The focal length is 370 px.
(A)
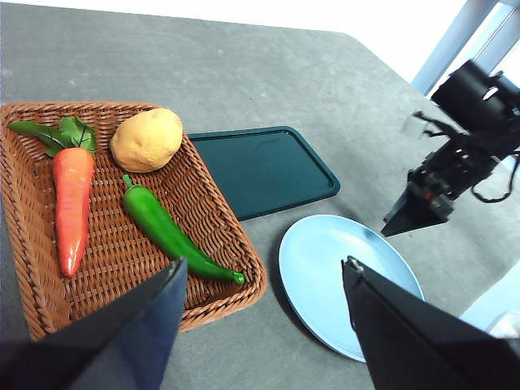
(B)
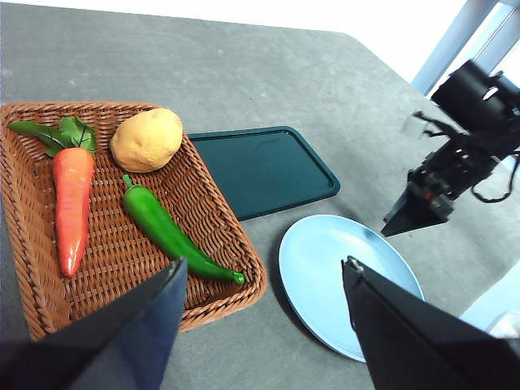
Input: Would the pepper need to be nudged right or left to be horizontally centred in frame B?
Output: right
